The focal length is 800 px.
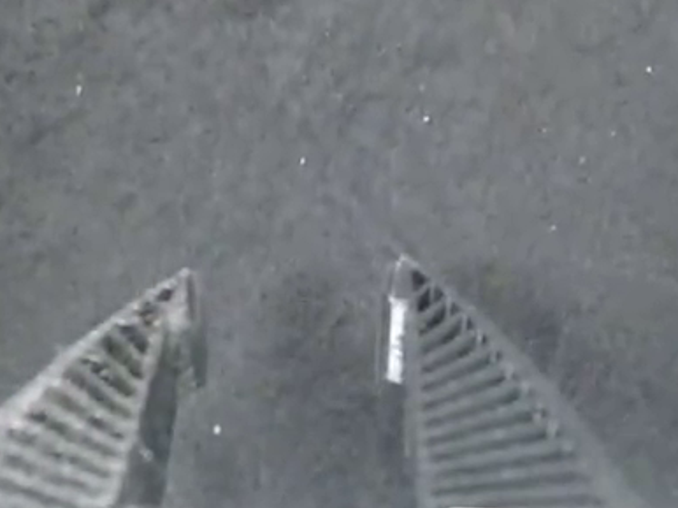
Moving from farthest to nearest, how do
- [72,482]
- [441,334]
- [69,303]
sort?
[69,303] > [441,334] > [72,482]

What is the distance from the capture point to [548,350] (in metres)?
0.15

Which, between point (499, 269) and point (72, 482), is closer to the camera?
point (72, 482)

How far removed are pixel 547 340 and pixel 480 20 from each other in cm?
6.1

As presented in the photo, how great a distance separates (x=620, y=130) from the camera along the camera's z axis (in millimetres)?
156

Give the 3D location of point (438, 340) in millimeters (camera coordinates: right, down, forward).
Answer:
(14, 12, 115)

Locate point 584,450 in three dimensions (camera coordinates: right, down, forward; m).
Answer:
(0.028, 0.022, 0.095)

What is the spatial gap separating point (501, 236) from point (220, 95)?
5.9cm

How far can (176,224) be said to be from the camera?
0.475 feet

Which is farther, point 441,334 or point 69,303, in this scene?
point 69,303

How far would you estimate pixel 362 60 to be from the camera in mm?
150

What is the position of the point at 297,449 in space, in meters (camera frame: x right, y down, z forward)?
(-0.008, 0.035, 0.147)

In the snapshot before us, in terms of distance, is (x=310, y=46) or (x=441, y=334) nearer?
(x=441, y=334)

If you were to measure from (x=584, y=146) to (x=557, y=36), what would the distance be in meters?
0.02

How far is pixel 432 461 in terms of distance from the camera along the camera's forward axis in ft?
0.31

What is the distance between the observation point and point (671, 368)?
0.15 m

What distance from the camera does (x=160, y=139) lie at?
14.5 centimetres

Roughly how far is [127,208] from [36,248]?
0.059ft

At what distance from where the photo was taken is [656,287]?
6.11 inches

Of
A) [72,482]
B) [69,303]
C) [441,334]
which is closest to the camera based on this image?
[72,482]

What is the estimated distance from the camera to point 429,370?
0.11m

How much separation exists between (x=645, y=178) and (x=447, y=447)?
0.274 feet
